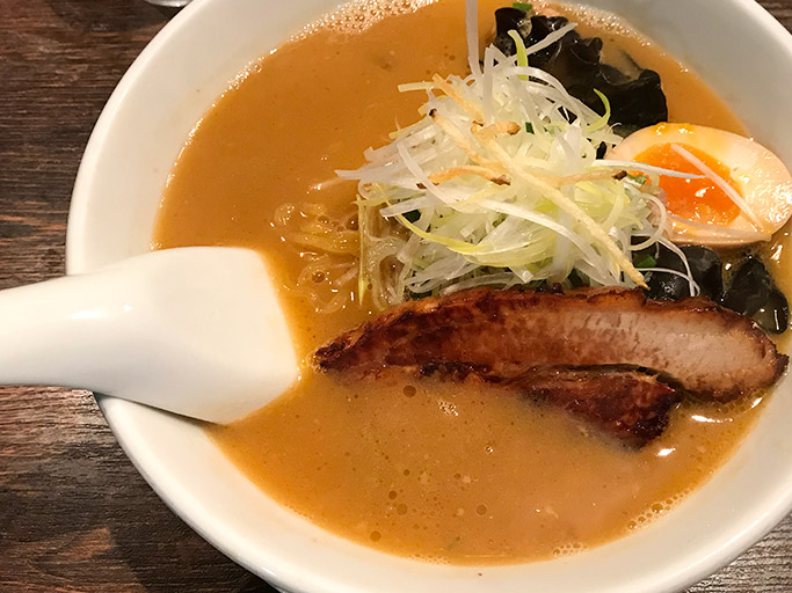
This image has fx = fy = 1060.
What's the camera's distance to the grilled pork slice at (566,339)? A rough figure will do.
about 27 cm

Under 41 cm from the camera, the soft-boiled egg half? Reply YES or NO.
YES

Guess how far the shredded white leek is from the lens. A rough figure will do.
about 27 cm

Give me the range from the camera to the orange egg yolk. A rough figure will do.
about 30 cm

From where this photo was taken, how far away is point (777,41)? A rough figure will do.
about 29 cm

What is the depth value of point (646,243)? A rough figure will do.
about 28 cm

I need the actual distance from the grilled pork slice at (566,339) to the orange egg yolk at (692,189), not the on-screen one. A rough figure will do.
about 6 cm

